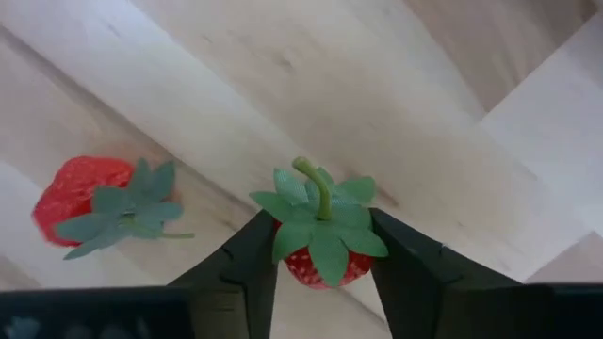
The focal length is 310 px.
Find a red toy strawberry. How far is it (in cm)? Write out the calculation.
Position in the image: (101, 205)
Opposite edges: (99, 157), (115, 242)
Apparent size = √((115 − 99)² + (242 − 157)²) = 86 px
Real size ≈ 3.0 cm
Distance = focal length × real size ÷ apparent size = 310 × 3.0 ÷ 86 = 10.8 cm
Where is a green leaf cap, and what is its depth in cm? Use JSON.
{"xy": [133, 211], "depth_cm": 10.7}
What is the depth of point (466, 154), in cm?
10.3
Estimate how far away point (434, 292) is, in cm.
6.3
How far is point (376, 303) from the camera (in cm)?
12.1
